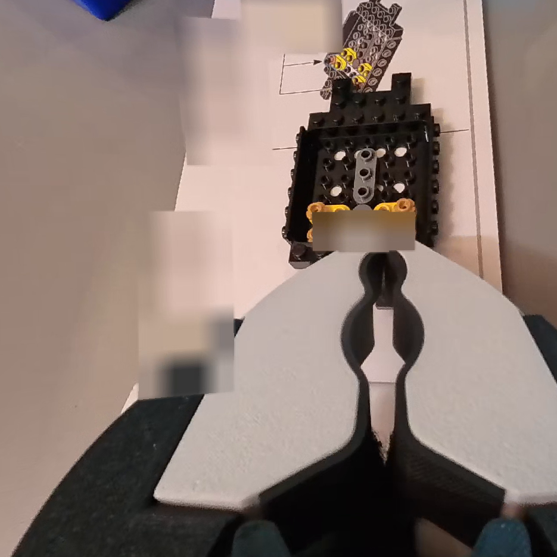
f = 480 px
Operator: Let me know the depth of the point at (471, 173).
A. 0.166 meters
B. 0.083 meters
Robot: A
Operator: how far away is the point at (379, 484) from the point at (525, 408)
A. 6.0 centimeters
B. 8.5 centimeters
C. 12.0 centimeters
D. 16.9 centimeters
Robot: B
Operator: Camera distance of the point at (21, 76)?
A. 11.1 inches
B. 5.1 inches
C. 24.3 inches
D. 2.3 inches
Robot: A
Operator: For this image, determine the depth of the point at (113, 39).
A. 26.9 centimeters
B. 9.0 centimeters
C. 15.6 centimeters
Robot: A
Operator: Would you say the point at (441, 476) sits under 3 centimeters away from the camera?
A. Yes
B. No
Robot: B
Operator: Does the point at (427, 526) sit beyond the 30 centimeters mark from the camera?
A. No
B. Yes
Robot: A
